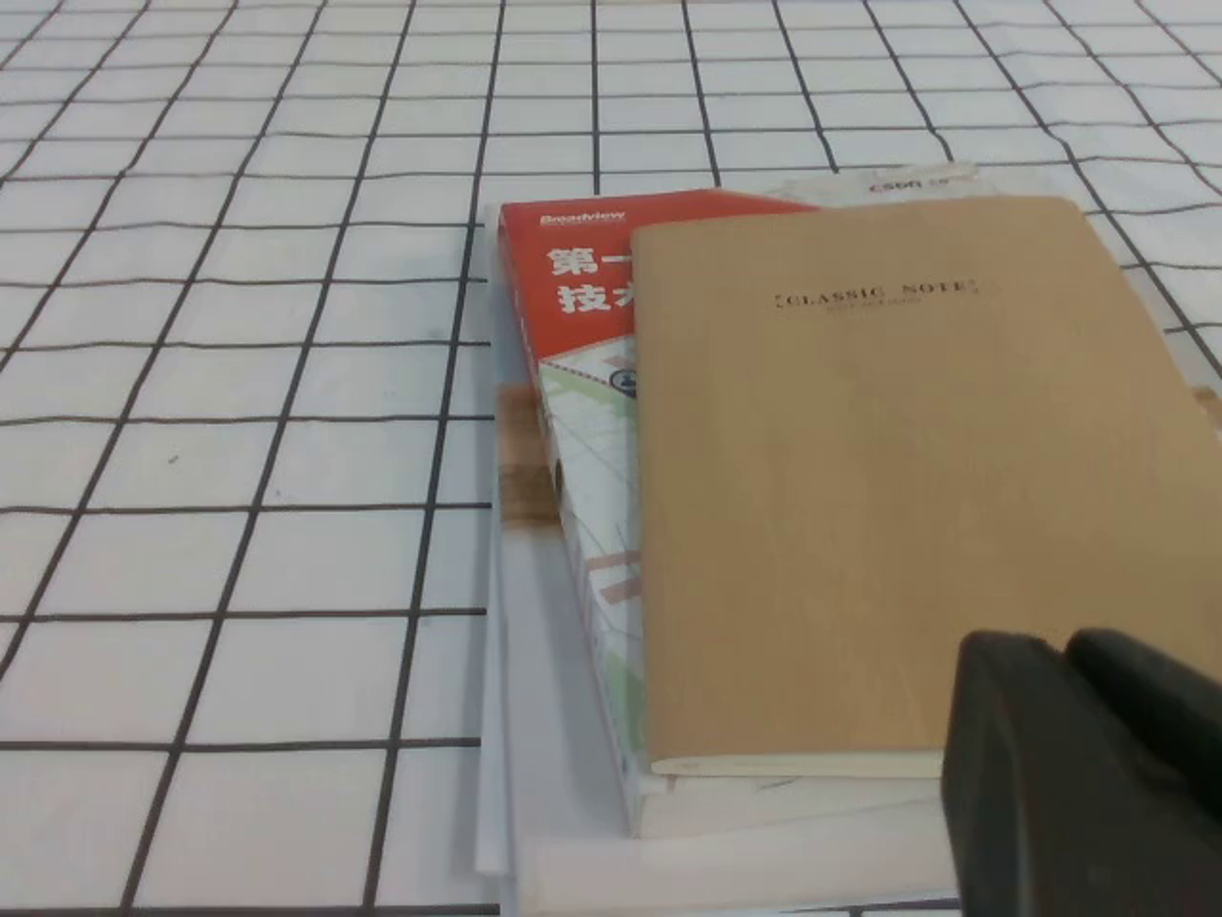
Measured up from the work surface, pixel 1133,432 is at 35 mm.
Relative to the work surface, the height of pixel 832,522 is 34 mm.
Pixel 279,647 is 0 mm above the work surface.
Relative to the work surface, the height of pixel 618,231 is 23 mm.
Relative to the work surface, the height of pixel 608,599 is 25 mm.
